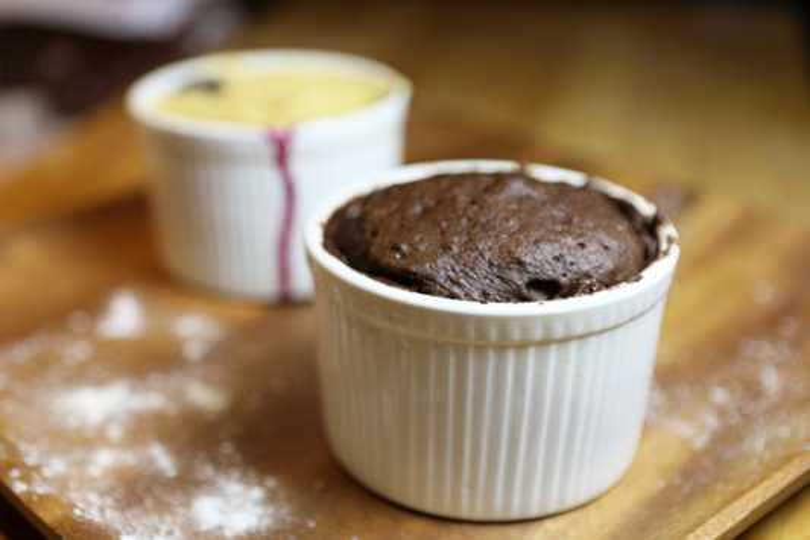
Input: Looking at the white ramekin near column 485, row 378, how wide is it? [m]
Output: 0.085 m.
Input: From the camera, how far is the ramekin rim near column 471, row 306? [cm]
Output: 29.5 cm.
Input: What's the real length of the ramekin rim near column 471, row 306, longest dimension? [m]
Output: 0.088 m.
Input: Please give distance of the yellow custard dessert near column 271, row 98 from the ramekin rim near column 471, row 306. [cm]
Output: 17.3 cm.
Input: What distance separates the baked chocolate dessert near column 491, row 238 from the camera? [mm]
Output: 314 mm.
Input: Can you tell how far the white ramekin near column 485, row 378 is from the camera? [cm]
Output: 30.4 cm.
